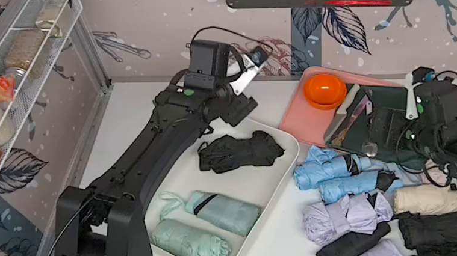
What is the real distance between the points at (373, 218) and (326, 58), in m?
0.512
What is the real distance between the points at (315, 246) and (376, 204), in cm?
15.4
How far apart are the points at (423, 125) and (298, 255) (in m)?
0.407
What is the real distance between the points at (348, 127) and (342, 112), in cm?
5.3
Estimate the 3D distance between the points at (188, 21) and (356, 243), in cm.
69.8
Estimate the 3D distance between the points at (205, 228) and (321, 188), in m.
0.266
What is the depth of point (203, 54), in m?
0.692
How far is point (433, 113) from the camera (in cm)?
65.1
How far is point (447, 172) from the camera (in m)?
0.618
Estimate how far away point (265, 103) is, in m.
1.176
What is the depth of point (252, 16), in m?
1.148
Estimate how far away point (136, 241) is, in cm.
48.3
